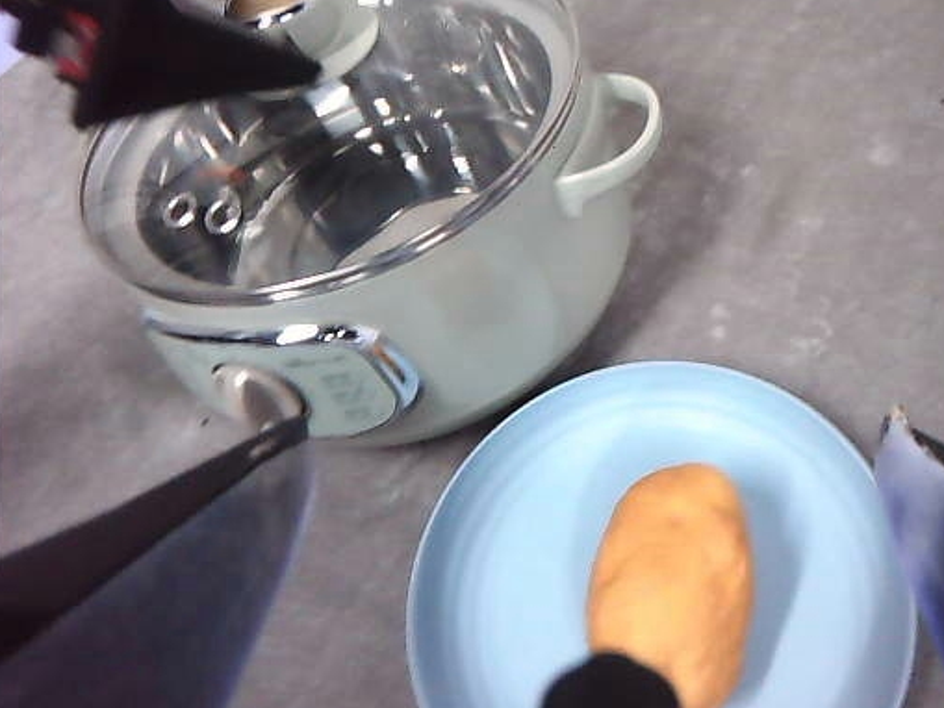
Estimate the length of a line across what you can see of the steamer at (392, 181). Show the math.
Real size ≈ 24.6 cm
Opposite edges: (187, 387), (568, 5)
Apparent size = √((568 − 187)² + (387 − 5)²) = 540 px
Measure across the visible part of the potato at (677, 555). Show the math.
Real size ≈ 7.6 cm
Opposite edges: (658, 673), (693, 464)
Apparent size = √((693 − 658)² + (673 − 464)²) = 212 px
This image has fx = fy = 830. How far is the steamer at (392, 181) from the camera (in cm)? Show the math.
Depth = focal length × real size / apparent size = 830 × 24.6 / 540 = 37.8 cm
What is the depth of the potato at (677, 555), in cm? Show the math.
Depth = focal length × real size / apparent size = 830 × 7.6 / 212 = 29.8 cm
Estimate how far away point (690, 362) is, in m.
0.423
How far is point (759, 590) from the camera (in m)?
0.342
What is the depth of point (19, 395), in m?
0.500
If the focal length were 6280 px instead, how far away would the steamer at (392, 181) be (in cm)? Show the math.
Depth = focal length × real size / apparent size = 6280 × 24.6 / 540 = 286.1 cm
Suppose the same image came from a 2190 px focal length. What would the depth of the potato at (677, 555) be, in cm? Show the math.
Depth = focal length × real size / apparent size = 2190 × 7.6 / 212 = 78.5 cm
